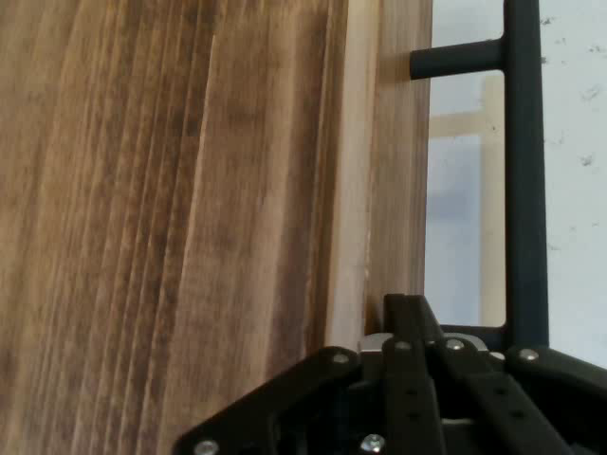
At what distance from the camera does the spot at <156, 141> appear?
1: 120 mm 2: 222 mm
2
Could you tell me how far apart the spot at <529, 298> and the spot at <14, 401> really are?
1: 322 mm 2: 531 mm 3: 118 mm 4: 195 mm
4
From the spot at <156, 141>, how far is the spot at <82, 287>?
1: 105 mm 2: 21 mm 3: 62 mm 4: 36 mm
3
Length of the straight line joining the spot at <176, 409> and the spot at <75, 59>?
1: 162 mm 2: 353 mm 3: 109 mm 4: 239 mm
1
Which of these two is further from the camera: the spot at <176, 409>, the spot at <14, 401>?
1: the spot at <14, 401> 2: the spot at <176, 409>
1
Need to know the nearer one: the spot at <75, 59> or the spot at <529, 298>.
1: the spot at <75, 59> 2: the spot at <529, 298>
2
